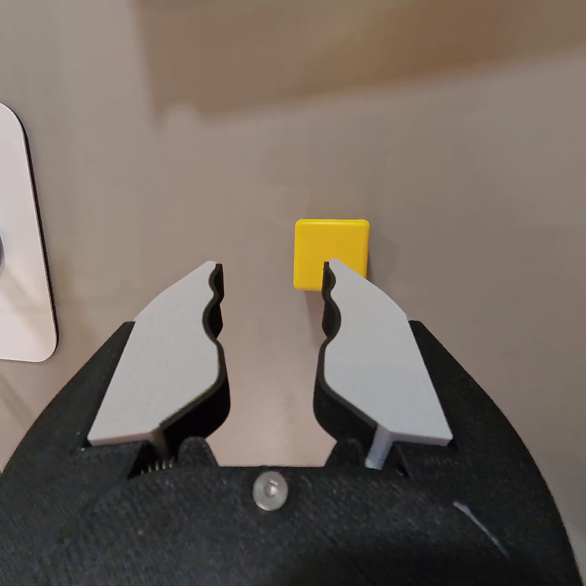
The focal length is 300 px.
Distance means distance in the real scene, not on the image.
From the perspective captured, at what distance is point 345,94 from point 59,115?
0.222 m

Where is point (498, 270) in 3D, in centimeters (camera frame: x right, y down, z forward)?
(13.0, -1.5, 19.8)

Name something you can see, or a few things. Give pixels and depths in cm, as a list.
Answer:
- grey table [458,279]: 20.2 cm
- small yellow square block [328,245]: 17.1 cm

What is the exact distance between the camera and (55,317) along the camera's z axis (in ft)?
0.858

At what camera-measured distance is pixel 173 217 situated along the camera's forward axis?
0.737ft

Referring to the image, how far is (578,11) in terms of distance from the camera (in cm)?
16.5

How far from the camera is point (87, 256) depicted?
244 millimetres

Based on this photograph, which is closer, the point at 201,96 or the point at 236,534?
the point at 236,534

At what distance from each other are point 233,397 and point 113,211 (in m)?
0.182

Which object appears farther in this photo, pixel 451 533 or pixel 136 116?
pixel 136 116

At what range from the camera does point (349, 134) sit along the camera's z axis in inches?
7.66

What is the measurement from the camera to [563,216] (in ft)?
0.611

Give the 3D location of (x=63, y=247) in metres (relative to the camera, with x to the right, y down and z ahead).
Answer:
(-0.201, -0.040, 0.246)

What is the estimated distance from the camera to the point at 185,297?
0.101 m

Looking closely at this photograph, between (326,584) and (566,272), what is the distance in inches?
8.94

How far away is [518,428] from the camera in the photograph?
8.50 inches

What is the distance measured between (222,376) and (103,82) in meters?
0.259

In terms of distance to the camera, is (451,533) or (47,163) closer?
(451,533)
